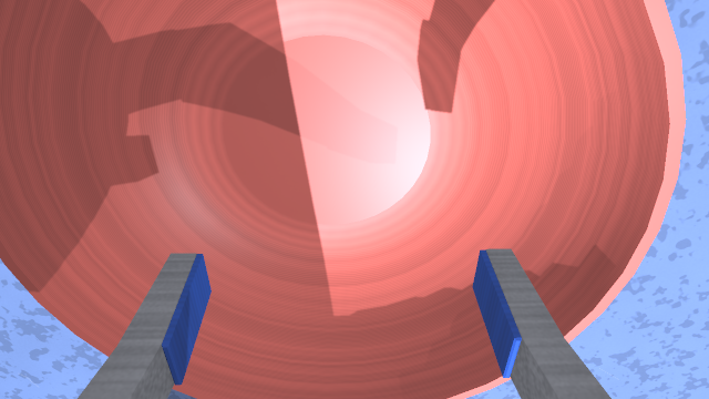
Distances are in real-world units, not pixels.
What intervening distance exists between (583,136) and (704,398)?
0.187 meters

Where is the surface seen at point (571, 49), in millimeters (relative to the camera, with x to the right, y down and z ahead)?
(50, -35, 107)

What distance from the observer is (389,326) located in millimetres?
164

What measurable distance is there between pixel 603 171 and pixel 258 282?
11.5cm

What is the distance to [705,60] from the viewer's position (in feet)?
0.440

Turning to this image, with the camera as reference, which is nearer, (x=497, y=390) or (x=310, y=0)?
(x=310, y=0)

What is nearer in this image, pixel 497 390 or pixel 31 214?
pixel 31 214

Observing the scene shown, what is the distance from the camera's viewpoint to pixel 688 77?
137 mm

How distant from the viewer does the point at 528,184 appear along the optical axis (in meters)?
0.137

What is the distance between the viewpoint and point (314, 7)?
12.4 cm

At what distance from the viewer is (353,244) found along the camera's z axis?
16.8 centimetres

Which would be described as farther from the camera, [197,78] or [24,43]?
[197,78]

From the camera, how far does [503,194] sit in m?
0.144

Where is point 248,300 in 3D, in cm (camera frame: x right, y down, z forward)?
(-3.8, 3.6, 16.5)

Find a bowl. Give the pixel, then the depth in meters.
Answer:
(334, 174), 0.153 meters

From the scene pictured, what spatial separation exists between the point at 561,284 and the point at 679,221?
67 mm

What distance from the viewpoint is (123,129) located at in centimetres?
13.3

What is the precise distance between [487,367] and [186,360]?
92mm
